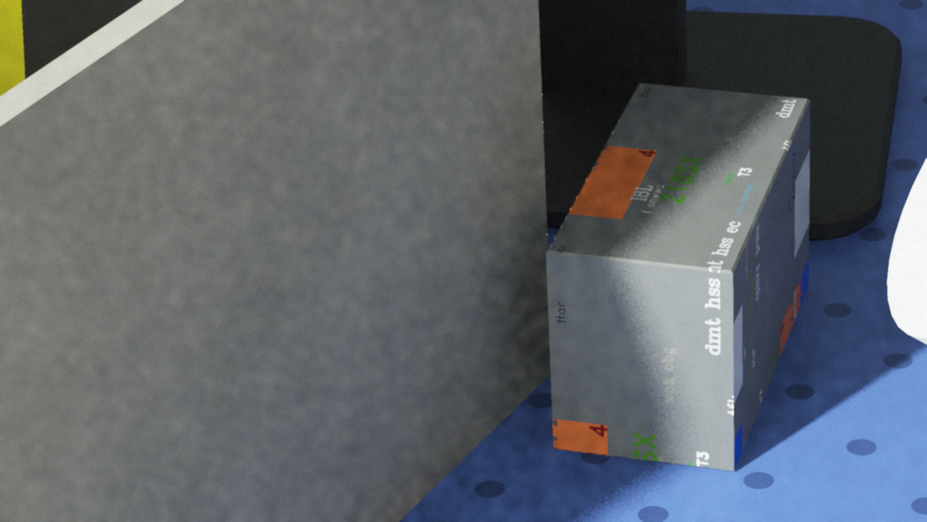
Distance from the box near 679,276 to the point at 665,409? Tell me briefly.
Roughly 51 mm.
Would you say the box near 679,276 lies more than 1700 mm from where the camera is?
no
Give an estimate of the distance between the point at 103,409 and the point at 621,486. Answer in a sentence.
It's about 229 mm.
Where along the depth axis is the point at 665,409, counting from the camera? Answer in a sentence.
The point at 665,409 sits about 1026 mm away.
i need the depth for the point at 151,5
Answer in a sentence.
That's 842 mm.
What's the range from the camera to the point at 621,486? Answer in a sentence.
Its depth is about 1027 mm.
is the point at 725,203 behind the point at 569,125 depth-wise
no
